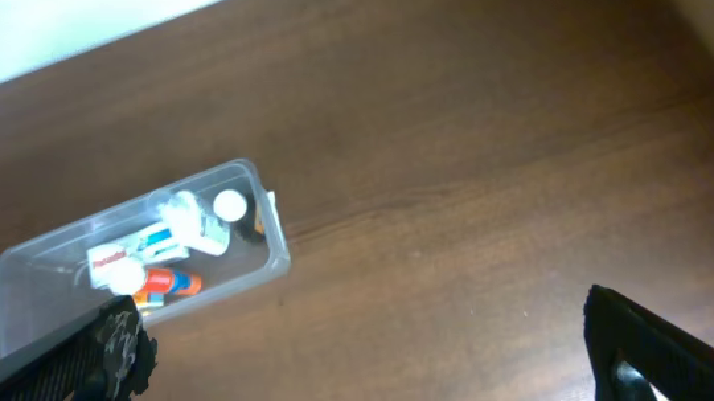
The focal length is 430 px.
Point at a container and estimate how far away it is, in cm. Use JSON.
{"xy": [48, 294], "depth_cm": 53.0}
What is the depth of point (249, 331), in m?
0.519
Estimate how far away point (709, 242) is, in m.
0.481
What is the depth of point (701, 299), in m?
0.463
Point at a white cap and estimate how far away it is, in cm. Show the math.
Pixel: (127, 279)
Opposite edges: (110, 275), (146, 275)
Apparent span = 146 - 110 = 36 px
True span ~ 3.4 cm
Distance = focal length * true span / apparent span = 430 * 3.4 / 36 = 40.6 cm
